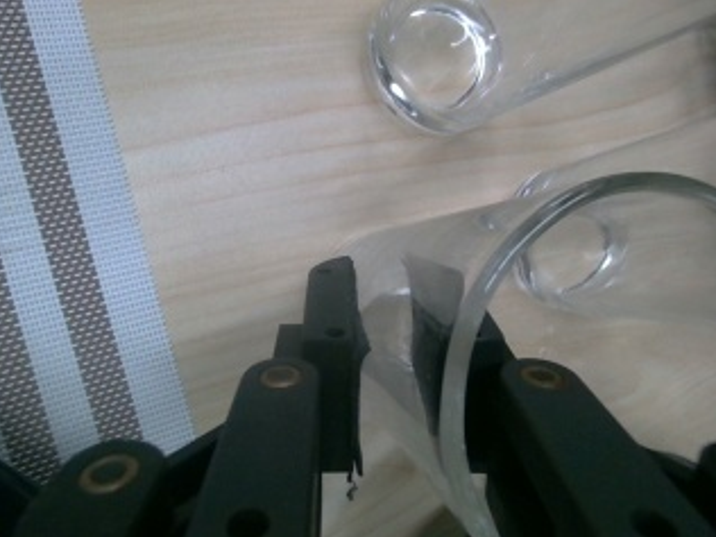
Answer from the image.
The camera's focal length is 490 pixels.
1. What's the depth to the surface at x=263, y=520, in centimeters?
About 5.0 cm
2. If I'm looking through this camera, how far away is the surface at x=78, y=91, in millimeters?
About 140 mm
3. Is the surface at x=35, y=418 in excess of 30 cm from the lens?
No
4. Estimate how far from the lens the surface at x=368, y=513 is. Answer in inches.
About 6.9 in
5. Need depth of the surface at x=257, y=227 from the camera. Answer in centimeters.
About 16.0 cm
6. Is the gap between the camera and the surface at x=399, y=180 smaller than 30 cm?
Yes
